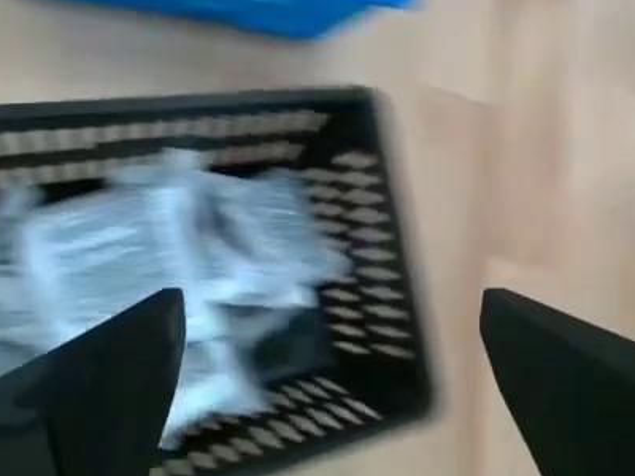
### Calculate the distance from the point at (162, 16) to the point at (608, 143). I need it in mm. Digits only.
253

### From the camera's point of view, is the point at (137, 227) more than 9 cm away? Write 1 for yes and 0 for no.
1

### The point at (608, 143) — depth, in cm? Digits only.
30.1

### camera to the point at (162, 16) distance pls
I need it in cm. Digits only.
20.2

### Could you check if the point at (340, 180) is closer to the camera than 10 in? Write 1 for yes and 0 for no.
1

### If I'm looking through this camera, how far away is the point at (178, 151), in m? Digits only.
0.171

